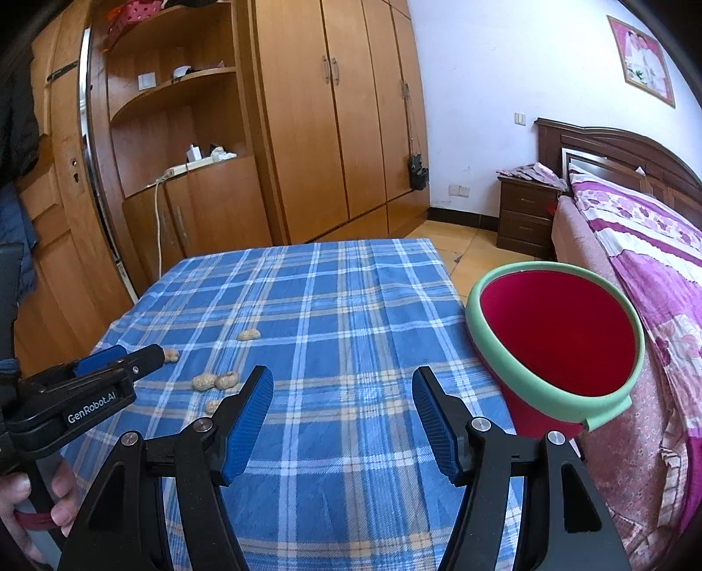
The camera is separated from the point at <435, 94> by 161 centimetres.
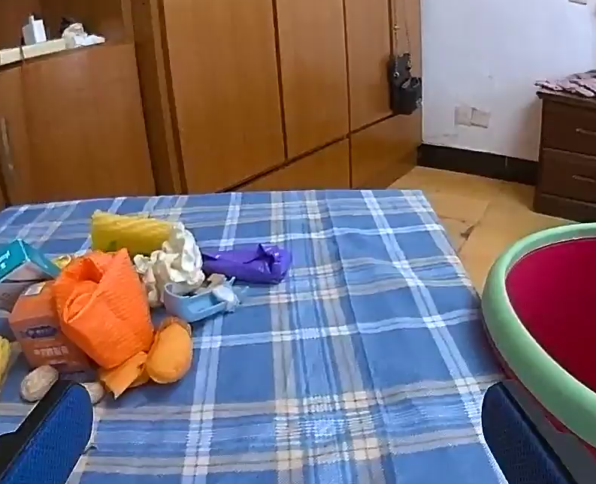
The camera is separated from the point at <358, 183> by 182 centimetres.
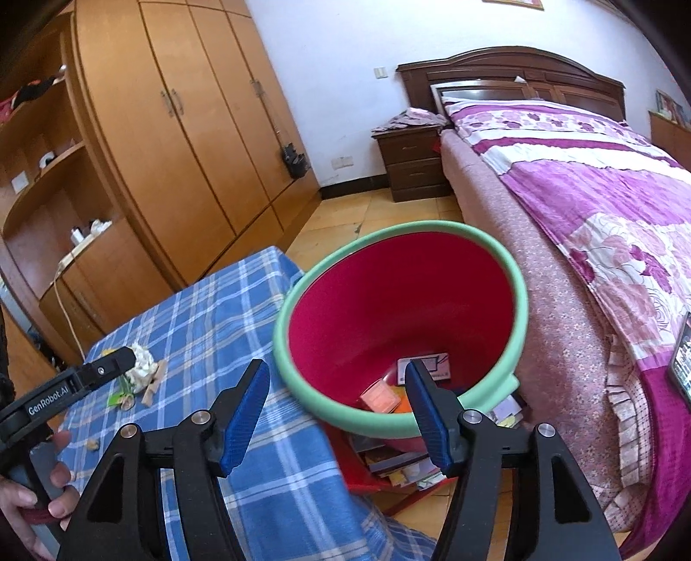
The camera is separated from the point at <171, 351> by 34 centimetres.
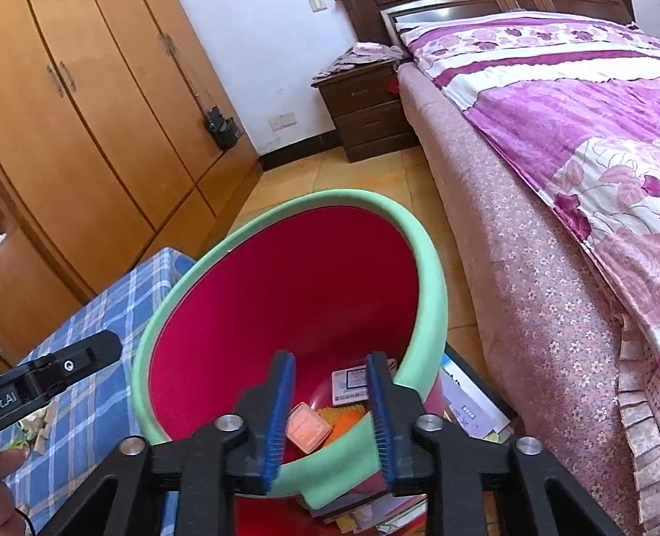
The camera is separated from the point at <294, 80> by 184 centimetres.
